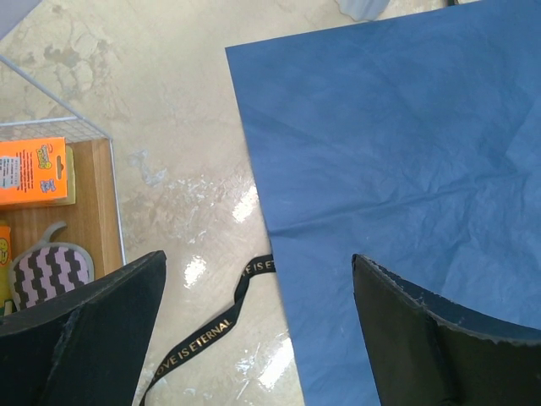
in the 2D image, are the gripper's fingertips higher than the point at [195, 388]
yes
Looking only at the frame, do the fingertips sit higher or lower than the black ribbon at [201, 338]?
higher
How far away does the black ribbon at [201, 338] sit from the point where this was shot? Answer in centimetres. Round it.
41
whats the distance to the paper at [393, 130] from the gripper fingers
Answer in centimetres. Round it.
39
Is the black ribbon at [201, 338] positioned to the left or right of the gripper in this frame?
left
